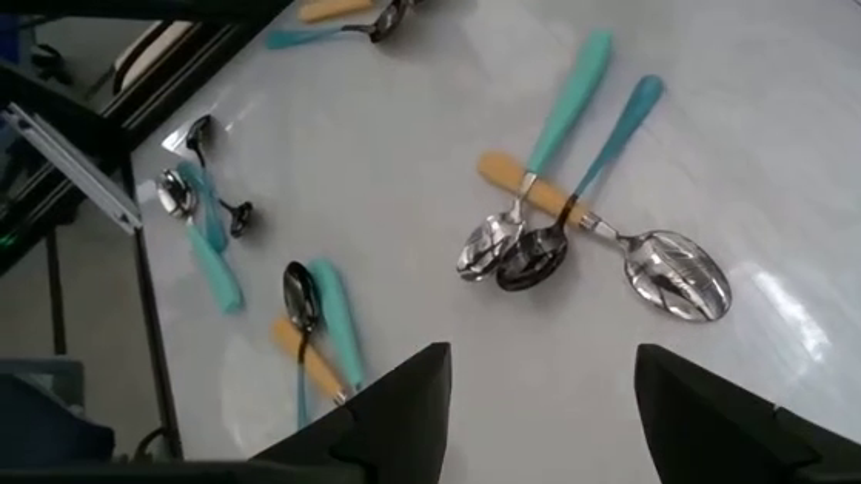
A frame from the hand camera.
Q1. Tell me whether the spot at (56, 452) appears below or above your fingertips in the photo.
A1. In the photo, the spot at (56, 452) is below the fingertips.

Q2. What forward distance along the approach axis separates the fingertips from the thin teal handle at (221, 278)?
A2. I'd say 311mm.

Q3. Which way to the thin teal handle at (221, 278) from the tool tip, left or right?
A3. Left, as far as I can tell.

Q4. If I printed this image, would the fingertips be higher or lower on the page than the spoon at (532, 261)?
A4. In the image, the fingertips appear lower than the spoon at (532, 261).

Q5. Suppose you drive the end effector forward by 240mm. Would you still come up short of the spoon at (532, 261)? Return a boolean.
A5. false

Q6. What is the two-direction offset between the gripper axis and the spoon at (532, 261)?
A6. The gripper should go 9mm to the right and 38mm down.

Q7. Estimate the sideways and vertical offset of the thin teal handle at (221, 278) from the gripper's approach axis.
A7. Go 254mm to the left and 94mm down.

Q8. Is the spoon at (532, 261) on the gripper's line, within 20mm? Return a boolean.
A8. false

